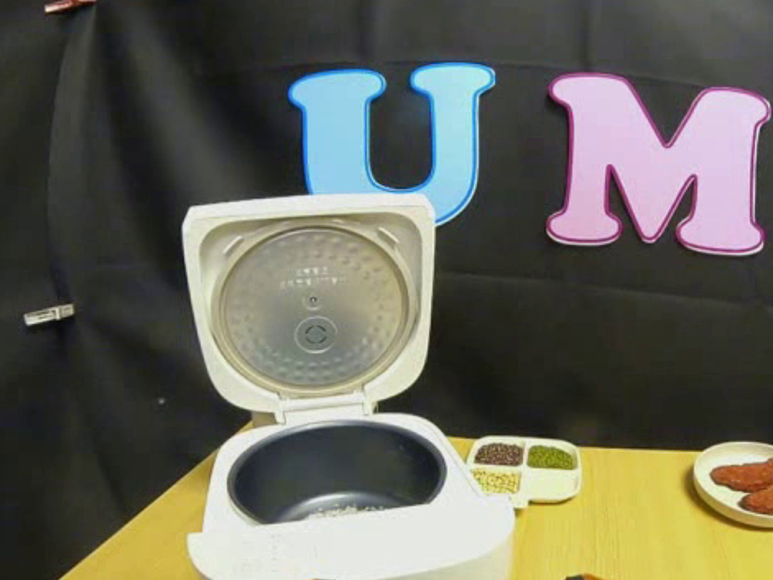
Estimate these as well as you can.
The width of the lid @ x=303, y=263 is 9 in.
